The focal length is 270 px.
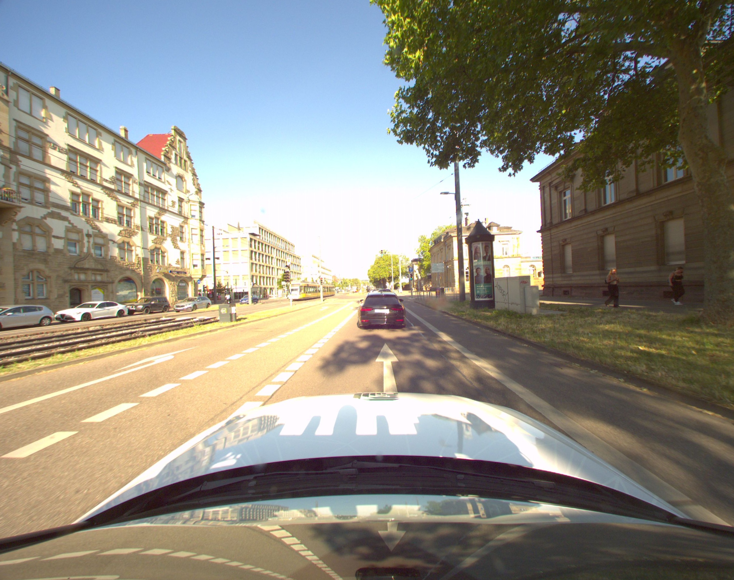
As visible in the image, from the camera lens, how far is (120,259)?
28872mm

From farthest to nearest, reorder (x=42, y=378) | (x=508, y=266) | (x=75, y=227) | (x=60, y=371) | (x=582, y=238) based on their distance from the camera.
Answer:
(x=508, y=266) > (x=75, y=227) > (x=582, y=238) > (x=60, y=371) > (x=42, y=378)

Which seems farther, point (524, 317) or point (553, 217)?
point (553, 217)

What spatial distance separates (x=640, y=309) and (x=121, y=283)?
136 ft

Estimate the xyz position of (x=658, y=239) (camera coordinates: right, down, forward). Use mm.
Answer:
(14002, -2362, 13413)

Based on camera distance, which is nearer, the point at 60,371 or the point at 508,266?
the point at 60,371

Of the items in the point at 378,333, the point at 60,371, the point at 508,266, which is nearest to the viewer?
the point at 60,371

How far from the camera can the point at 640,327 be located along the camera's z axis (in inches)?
276

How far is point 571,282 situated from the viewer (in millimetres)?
19438

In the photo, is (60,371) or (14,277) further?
(14,277)

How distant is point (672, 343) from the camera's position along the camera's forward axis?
5.43 m

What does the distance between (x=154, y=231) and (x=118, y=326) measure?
907 inches

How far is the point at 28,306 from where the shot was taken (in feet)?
57.7

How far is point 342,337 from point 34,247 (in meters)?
28.8

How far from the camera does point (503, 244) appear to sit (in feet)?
174

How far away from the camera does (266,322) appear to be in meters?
13.2

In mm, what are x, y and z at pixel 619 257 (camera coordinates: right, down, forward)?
(13999, -1717, 15522)

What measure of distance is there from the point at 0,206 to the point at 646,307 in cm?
3787

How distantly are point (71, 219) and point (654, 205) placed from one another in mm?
41620

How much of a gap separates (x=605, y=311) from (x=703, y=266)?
332cm

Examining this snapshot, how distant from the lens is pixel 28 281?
2103 cm

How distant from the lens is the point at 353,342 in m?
7.83

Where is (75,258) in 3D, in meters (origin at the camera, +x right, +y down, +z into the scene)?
(-26.19, -2.55, 24.21)
